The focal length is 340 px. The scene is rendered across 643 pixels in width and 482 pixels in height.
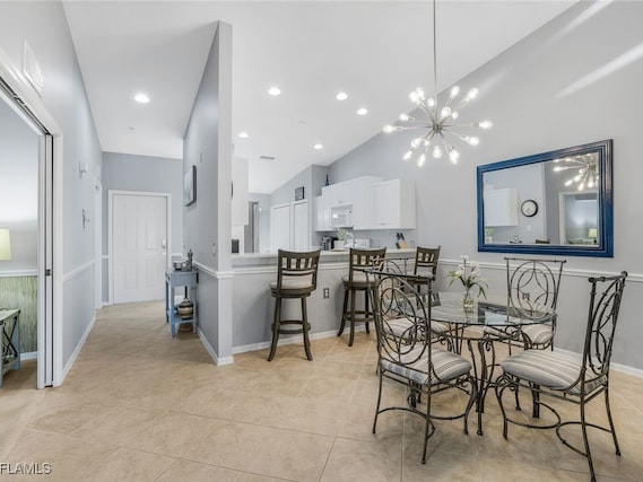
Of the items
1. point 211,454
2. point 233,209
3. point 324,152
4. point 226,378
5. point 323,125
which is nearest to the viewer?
point 211,454

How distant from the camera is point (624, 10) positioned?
9.38 ft

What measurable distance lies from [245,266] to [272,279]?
0.32m

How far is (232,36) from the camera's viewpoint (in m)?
3.25

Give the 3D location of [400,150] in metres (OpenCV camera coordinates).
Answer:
(1.26, -1.43, 5.38)

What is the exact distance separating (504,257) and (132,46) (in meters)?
4.45

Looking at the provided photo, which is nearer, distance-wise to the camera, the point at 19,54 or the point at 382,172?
the point at 19,54

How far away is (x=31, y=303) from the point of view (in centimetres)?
339

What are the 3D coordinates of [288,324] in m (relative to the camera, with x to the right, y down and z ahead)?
(-0.34, 0.89, 3.67)

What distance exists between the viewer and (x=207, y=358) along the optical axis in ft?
11.2

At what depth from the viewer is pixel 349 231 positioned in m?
6.64

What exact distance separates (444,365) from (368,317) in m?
2.05

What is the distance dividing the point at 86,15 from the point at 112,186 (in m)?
3.81

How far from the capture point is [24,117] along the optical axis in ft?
7.79

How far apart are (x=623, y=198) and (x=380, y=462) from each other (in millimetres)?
2999

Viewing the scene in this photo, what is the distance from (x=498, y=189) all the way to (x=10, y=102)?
432 cm

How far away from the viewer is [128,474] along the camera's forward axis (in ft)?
5.71

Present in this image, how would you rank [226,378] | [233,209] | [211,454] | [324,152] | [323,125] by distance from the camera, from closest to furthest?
1. [211,454]
2. [226,378]
3. [233,209]
4. [323,125]
5. [324,152]

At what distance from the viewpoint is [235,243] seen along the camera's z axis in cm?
486

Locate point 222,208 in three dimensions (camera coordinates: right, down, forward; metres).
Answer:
(-0.91, -0.30, 3.18)

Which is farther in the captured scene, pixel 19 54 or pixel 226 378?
pixel 226 378

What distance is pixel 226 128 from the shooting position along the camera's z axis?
3.17m

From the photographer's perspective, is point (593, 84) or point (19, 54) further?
point (593, 84)
